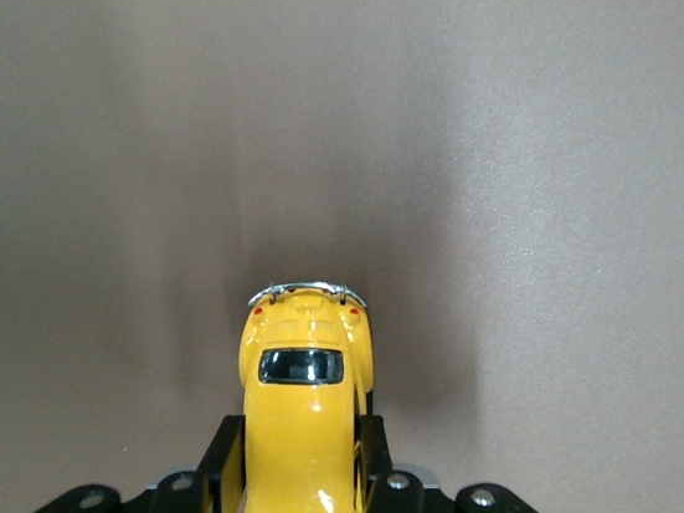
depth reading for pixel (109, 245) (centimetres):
18
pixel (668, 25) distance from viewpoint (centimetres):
15
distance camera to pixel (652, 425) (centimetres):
16
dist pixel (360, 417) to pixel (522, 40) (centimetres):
13
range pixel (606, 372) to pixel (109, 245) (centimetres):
18
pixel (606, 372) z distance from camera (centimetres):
16
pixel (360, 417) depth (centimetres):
15
